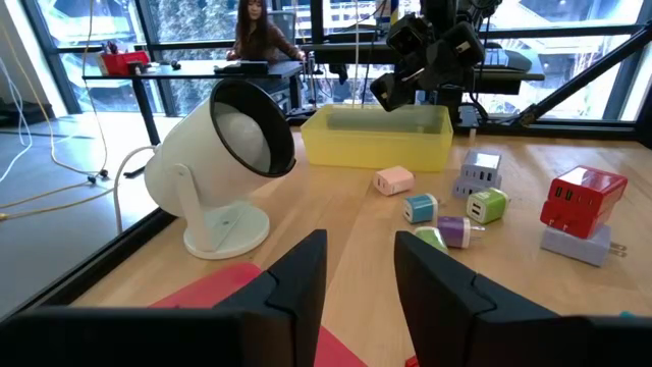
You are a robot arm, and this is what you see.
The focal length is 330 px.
Query: Estimate depth: the spot at pixel (x=204, y=20). Use centimeters. Format: JSON
Result: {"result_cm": 313.6}
Query: In the actual world, the spot at pixel (x=586, y=34) is how far from the spot at pixel (x=161, y=171) in centimeters? Format: JSON
Result: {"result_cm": 351.4}
Query: The spot at pixel (x=388, y=249) is it farther from camera than the spot at pixel (x=586, y=34)? Format: JSON
Result: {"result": false}
